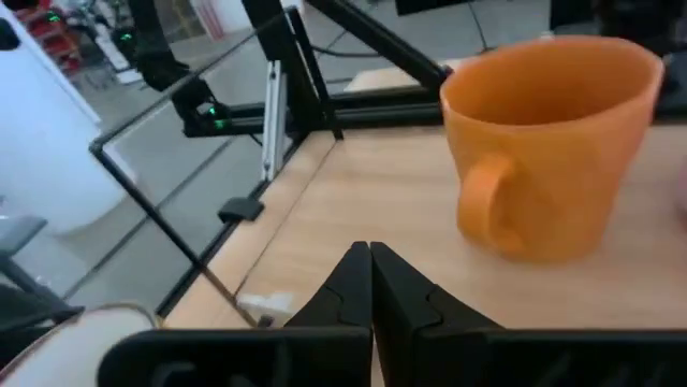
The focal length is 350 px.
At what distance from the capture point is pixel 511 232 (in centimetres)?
17.3

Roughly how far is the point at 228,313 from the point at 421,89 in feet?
1.123

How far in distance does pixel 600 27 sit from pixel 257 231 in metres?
0.385

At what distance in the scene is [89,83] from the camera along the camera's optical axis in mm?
3304

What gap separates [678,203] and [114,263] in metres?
2.193

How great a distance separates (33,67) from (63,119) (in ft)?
0.906

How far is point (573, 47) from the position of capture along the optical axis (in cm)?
17.1

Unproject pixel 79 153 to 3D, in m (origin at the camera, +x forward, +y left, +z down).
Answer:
(1.990, 1.495, -0.251)

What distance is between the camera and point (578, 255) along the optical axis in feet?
0.617

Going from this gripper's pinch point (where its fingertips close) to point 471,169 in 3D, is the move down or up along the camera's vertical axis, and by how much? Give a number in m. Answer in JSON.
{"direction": "up", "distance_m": 0.031}

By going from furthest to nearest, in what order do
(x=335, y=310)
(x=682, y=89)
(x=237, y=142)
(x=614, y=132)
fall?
(x=237, y=142)
(x=682, y=89)
(x=614, y=132)
(x=335, y=310)

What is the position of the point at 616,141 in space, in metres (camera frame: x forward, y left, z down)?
(0.137, -0.109, -0.022)

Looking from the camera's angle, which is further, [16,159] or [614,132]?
[16,159]

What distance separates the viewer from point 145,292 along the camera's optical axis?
159.4 cm

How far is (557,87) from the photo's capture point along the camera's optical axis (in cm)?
18.1

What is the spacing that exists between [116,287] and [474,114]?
196.5cm

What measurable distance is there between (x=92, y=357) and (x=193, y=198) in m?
2.100

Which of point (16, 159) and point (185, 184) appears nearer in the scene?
point (16, 159)

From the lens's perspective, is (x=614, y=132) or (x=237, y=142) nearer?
(x=614, y=132)

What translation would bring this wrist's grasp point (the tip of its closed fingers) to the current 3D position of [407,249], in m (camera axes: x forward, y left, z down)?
(0.122, -0.034, 0.017)

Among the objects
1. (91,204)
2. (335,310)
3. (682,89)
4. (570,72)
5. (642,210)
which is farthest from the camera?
(91,204)

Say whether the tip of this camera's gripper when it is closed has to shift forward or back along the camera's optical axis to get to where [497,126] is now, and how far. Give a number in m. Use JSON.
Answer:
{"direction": "forward", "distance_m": 0.034}

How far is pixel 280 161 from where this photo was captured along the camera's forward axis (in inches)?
17.64

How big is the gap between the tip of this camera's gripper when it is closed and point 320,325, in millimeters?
52

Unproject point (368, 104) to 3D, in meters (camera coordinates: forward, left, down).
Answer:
(0.467, -0.038, -0.123)

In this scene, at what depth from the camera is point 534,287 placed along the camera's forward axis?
0.608 feet

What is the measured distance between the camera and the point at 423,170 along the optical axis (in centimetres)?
28.9
